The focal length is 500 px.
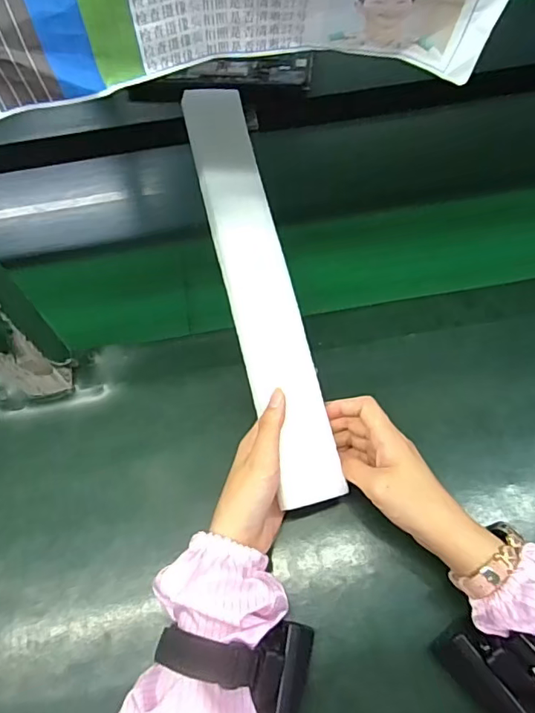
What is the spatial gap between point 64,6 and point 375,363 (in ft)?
1.175

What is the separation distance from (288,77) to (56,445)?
1.820 feet

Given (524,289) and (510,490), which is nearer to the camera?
(510,490)

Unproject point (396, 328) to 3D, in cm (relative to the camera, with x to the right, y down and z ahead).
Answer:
(12.8, -2.8, 50.0)

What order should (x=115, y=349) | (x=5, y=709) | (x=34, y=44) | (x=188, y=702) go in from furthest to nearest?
(x=115, y=349)
(x=5, y=709)
(x=188, y=702)
(x=34, y=44)

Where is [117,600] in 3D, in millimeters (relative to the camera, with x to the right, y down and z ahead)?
(-120, 195, 403)

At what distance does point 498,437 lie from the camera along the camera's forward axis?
0.453 metres

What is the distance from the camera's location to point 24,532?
0.432 m

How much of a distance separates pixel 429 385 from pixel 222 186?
0.859 ft

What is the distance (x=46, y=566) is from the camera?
1.370ft

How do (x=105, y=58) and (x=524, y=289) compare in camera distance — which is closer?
(x=105, y=58)

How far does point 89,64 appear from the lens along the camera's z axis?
0.267 meters

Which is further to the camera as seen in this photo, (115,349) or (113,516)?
(115,349)

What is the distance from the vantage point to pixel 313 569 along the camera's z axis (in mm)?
407

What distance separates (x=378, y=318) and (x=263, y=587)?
276mm

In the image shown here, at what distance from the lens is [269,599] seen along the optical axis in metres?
0.346

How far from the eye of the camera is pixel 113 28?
0.262 meters

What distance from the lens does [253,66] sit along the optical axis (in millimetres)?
695

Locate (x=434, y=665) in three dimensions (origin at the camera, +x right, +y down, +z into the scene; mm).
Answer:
(123, 227, 372)

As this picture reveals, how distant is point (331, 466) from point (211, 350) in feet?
0.550

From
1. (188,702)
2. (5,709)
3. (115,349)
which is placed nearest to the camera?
(188,702)

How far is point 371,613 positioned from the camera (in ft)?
1.283

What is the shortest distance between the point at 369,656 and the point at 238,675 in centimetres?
10.4
